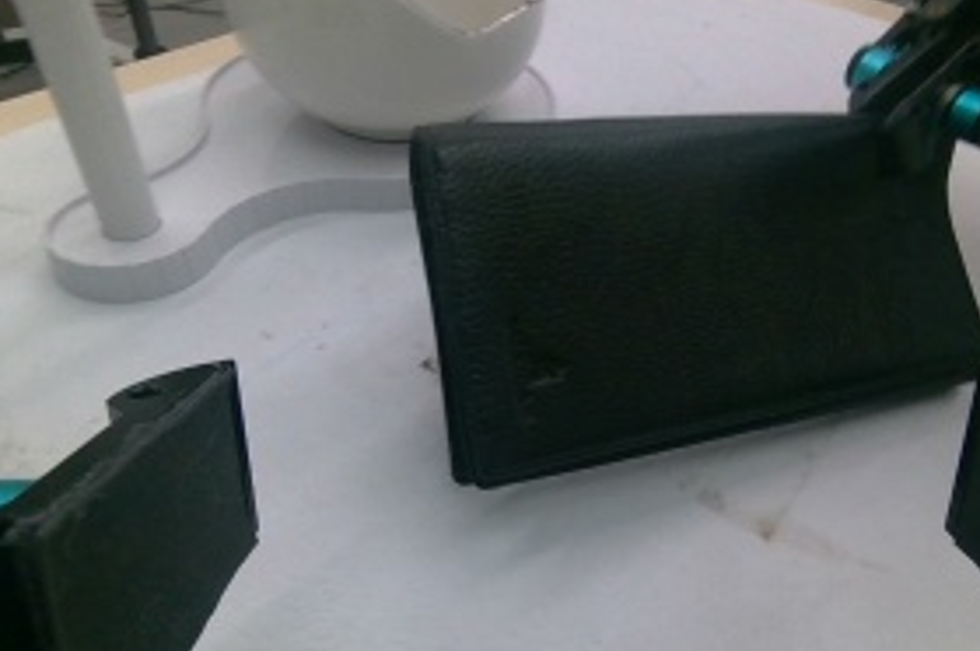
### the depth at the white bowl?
11.0 in

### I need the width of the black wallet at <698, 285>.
3.7 in

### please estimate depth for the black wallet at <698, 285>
8.8 in

